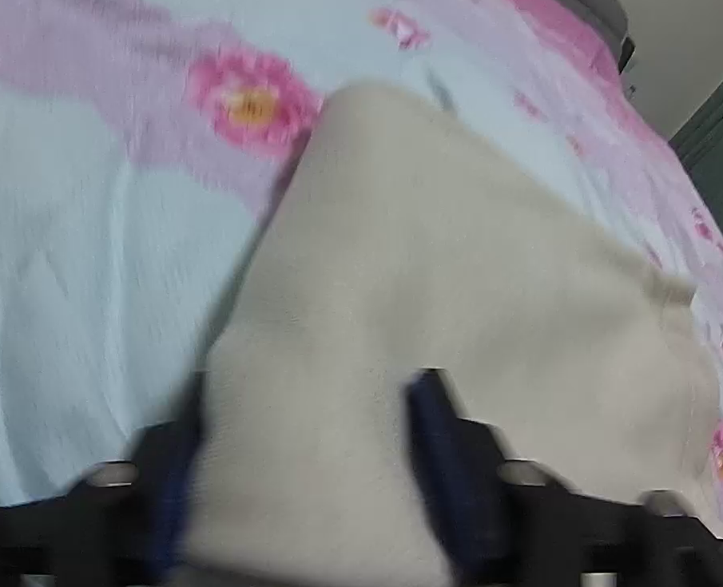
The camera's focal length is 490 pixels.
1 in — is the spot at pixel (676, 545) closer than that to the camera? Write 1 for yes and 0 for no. 0
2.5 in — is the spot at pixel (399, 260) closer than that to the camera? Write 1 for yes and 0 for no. 0
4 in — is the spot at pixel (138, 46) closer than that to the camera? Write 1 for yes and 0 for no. 0
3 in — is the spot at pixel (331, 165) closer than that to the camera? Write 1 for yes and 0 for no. 0
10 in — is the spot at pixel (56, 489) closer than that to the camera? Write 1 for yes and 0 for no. 1
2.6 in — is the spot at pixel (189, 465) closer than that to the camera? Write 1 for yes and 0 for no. 0
